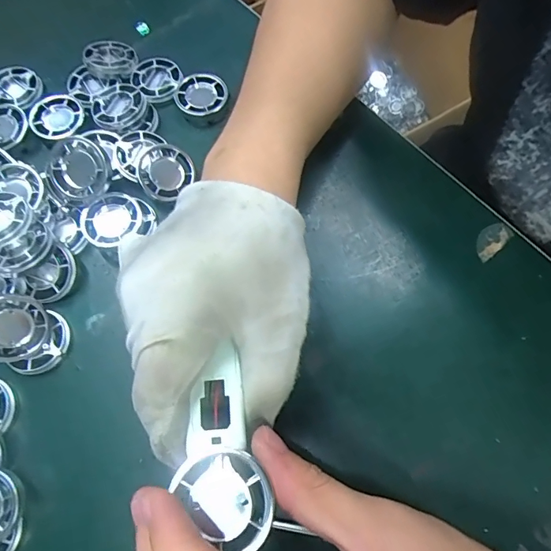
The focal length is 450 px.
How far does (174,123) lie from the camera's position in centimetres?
33.3

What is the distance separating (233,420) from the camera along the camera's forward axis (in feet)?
0.592

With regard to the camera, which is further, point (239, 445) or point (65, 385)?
point (65, 385)

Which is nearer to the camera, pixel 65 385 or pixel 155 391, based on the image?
pixel 155 391

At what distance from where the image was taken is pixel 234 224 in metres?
0.190

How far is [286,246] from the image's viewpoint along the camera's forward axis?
199 mm

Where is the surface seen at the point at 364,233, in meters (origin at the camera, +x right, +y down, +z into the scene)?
(0.060, -0.028, 0.299)

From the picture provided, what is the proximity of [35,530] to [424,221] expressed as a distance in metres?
0.298

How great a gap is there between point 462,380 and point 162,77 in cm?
30.0

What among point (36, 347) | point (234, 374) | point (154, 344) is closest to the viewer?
point (154, 344)

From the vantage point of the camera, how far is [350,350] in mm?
273

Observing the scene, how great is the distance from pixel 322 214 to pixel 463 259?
9.7 cm

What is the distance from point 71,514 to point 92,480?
0.019 metres

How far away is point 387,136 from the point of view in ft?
1.088

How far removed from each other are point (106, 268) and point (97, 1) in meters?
0.251

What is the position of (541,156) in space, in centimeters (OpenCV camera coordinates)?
(18.7, -8.3, 31.3)

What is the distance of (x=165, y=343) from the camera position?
0.539 ft

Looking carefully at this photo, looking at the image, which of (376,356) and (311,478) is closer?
(311,478)

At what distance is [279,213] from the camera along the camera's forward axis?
204 mm

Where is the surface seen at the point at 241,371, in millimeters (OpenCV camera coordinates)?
(-15, 41, 190)

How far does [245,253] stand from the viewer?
18.2 cm

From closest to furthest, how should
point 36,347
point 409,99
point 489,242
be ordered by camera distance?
point 36,347, point 489,242, point 409,99

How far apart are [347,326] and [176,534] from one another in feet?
0.561
